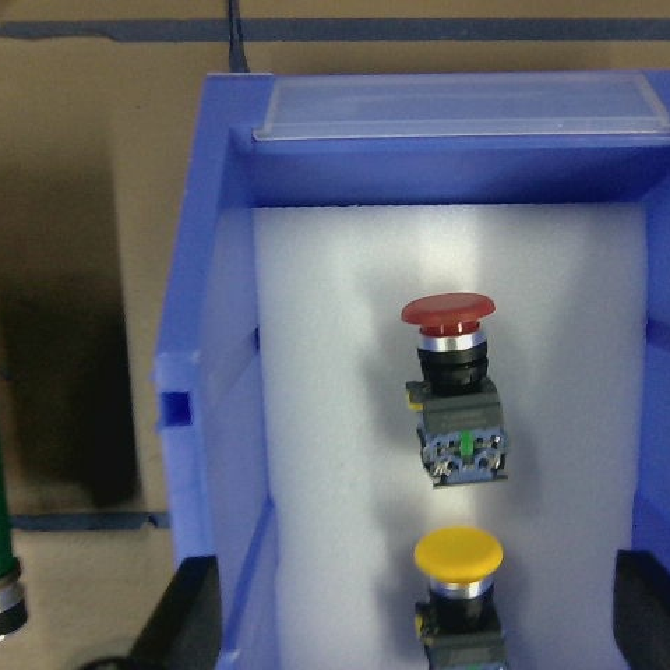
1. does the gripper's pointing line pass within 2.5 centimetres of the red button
No.
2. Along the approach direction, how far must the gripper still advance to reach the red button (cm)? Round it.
10 centimetres.
